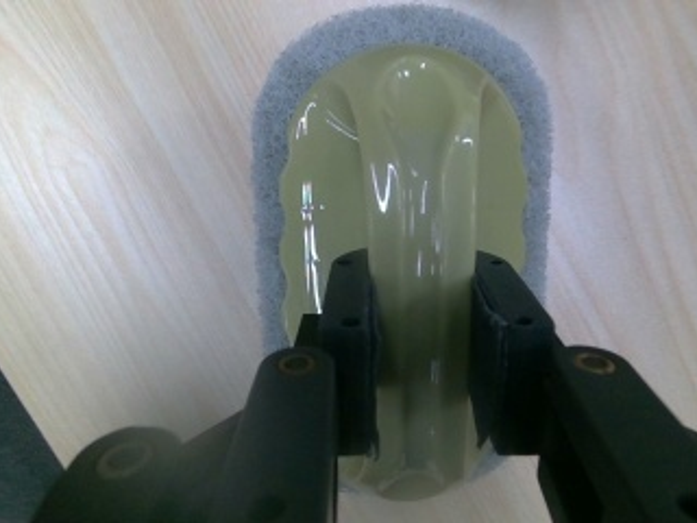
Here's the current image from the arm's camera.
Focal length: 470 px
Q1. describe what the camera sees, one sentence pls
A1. A black two-jaw gripper is closed around the yellow-green plastic handle of a scrubber with a grey pad, above a light wood-grain surface.

Q2. Find the distance between the sponge at column 404, row 153 and the camera. Use cm.
A2. 9.5

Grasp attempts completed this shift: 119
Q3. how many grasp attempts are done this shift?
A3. 119 grasp attempts

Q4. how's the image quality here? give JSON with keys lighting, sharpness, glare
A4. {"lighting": "indoor, adequate", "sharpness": "slightly soft", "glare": "bright reflections on the shiny plastic"}

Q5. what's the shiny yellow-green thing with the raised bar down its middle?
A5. A scrubber's plastic handle

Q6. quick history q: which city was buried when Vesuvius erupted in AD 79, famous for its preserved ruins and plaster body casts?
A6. It was Pompeii, in Roman Italy.

Q7. Estimate the distance that separates the sponge at column 404, row 153 and the spot at pixel column 151, row 415. Use cm.
A7. 16.6

